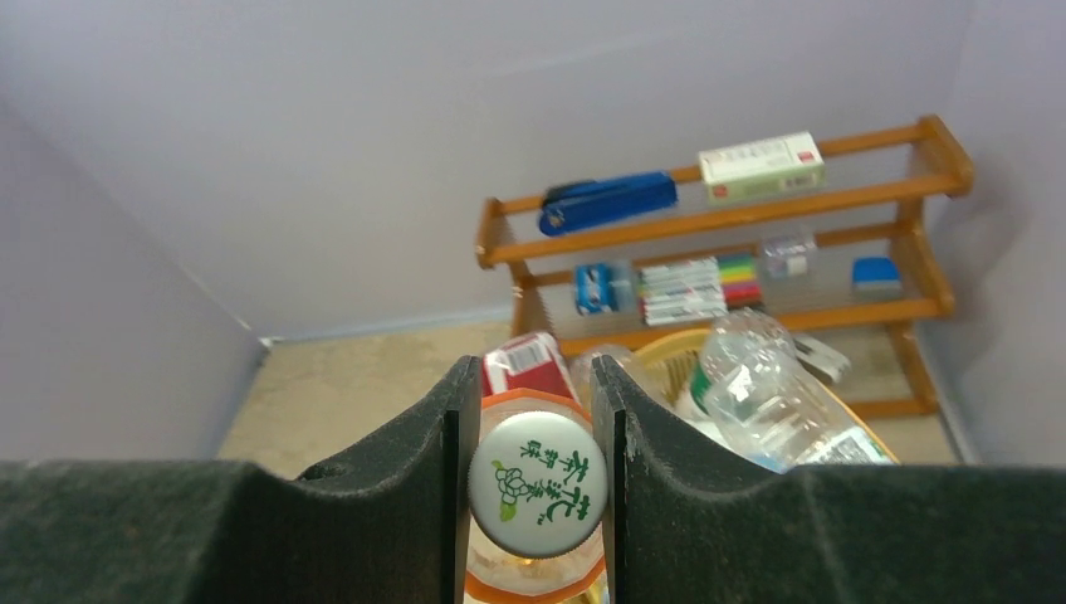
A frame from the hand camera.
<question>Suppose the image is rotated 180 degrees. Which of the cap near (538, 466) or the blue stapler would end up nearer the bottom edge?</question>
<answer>the blue stapler</answer>
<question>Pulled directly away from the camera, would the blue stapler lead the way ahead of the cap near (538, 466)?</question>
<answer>yes</answer>
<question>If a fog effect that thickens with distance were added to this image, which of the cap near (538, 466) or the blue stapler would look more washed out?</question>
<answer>the blue stapler</answer>
